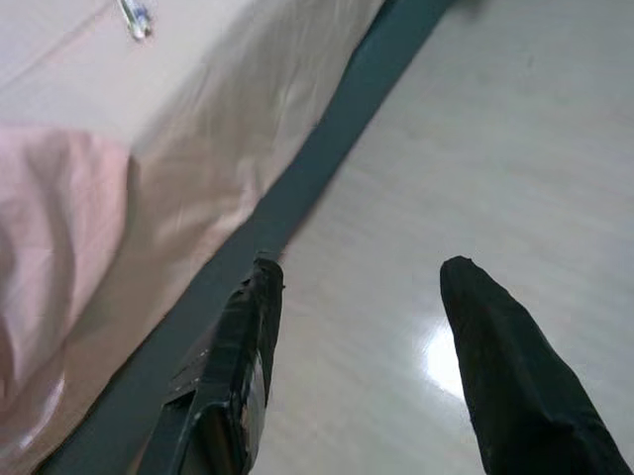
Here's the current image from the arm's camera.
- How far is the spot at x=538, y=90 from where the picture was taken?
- Estimated at 94.5cm.
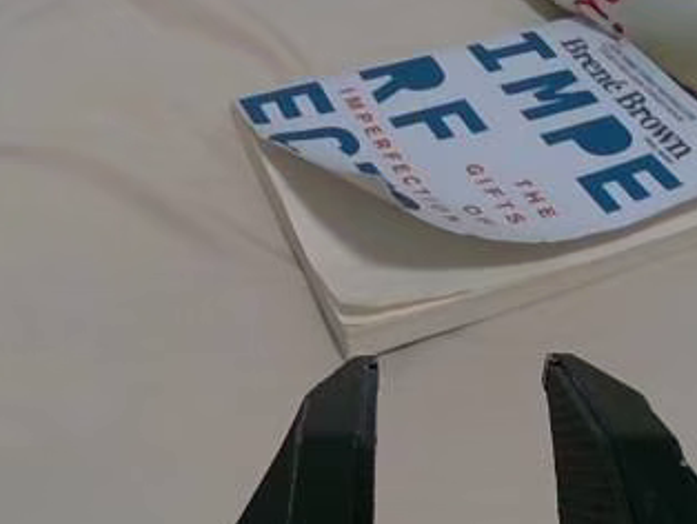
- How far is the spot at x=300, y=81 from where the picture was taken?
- Estimated at 43.8cm.
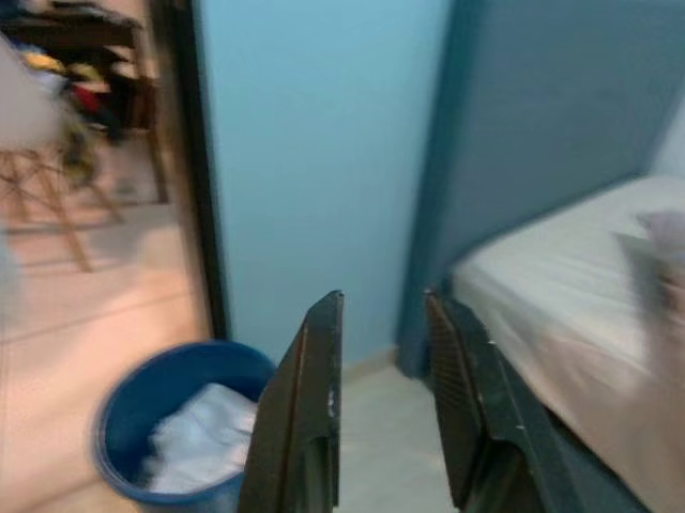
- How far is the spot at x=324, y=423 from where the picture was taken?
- Estimated at 7.0cm.
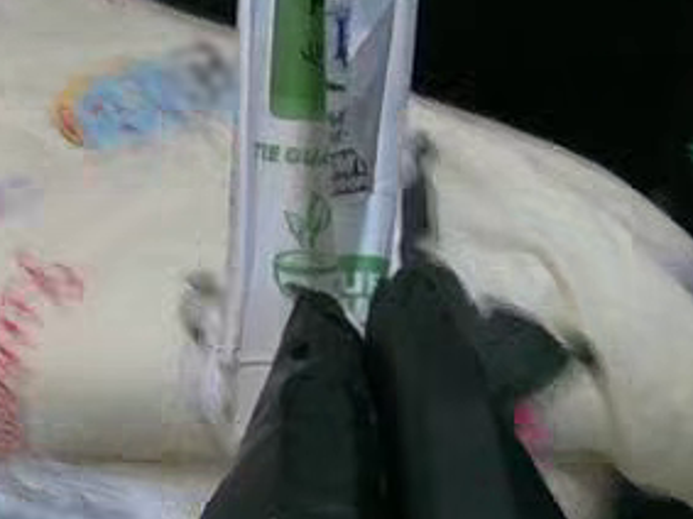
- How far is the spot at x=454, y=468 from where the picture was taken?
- Estimated at 7.5cm.
